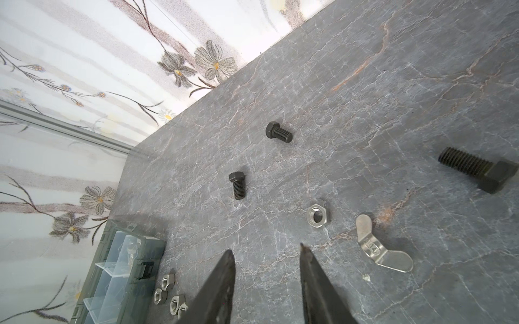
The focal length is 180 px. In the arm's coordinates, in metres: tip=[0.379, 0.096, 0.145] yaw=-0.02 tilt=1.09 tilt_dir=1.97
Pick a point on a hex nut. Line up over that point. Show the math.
Hex nut: pixel (168, 279)
Where the gripper would land: (344, 257)
Offset right in the image ≈ -0.309 m
Offset up in the image ≈ -0.034 m
Image right, in the arm's axes = (cos(yaw), sin(yaw)) = (cos(-0.02), sin(-0.02)) = (1.000, -0.020)
Image up, in the arm's axes = (-sin(yaw), cos(yaw)) = (0.020, 1.000)
Move = offset right · image right + offset up · image up = -0.309 · (1.000, -0.020) + (-0.034) · (0.020, 1.000) = (-0.310, -0.028) m
Target = tip + move = (0.379, 0.096) + (-0.310, -0.028) = (0.069, 0.068) m
Length of the move = √((-0.310)² + (-0.028)²) = 0.311 m
Already lined up (within 0.02 m)? 0.311 ≥ 0.02, so no
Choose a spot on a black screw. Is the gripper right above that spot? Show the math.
Black screw: pixel (274, 131)
Where the gripper would land: (344, 257)
Offset right in the image ≈ -0.065 m
Offset up in the image ≈ 0.161 m
Image right, in the arm's axes = (cos(yaw), sin(yaw)) = (cos(-0.02), sin(-0.02)) = (1.000, -0.020)
Image up, in the arm's axes = (-sin(yaw), cos(yaw)) = (0.020, 1.000)
Move = offset right · image right + offset up · image up = -0.065 · (1.000, -0.020) + 0.161 · (0.020, 1.000) = (-0.062, 0.162) m
Target = tip + move = (0.379, 0.096) + (-0.062, 0.162) = (0.317, 0.258) m
Length of the move = √((-0.062)² + 0.162²) = 0.173 m
Lined up (within 0.02 m)? 0.173 ≥ 0.02, so no
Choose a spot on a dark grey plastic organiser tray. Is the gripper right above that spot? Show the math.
Dark grey plastic organiser tray: pixel (116, 295)
Where the gripper would land: (344, 257)
Offset right in the image ≈ -0.437 m
Offset up in the image ≈ -0.062 m
Image right, in the arm's axes = (cos(yaw), sin(yaw)) = (cos(-0.02), sin(-0.02)) = (1.000, -0.020)
Image up, in the arm's axes = (-sin(yaw), cos(yaw)) = (0.020, 1.000)
Move = offset right · image right + offset up · image up = -0.437 · (1.000, -0.020) + (-0.062) · (0.020, 1.000) = (-0.438, -0.053) m
Target = tip + move = (0.379, 0.096) + (-0.438, -0.053) = (-0.059, 0.043) m
Length of the move = √((-0.438)² + (-0.053)²) = 0.441 m
Lined up (within 0.02 m)? 0.441 ≥ 0.02, so no
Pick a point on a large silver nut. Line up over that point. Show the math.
Large silver nut: pixel (161, 294)
Where the gripper would land: (344, 257)
Offset right in the image ≈ -0.327 m
Offset up in the image ≈ -0.056 m
Image right, in the arm's axes = (cos(yaw), sin(yaw)) = (cos(-0.02), sin(-0.02)) = (1.000, -0.020)
Image up, in the arm's axes = (-sin(yaw), cos(yaw)) = (0.020, 1.000)
Move = offset right · image right + offset up · image up = -0.327 · (1.000, -0.020) + (-0.056) · (0.020, 1.000) = (-0.328, -0.049) m
Target = tip + move = (0.379, 0.096) + (-0.328, -0.049) = (0.051, 0.047) m
Length of the move = √((-0.328)² + (-0.049)²) = 0.332 m
Already lined up (within 0.02 m)? 0.332 ≥ 0.02, so no
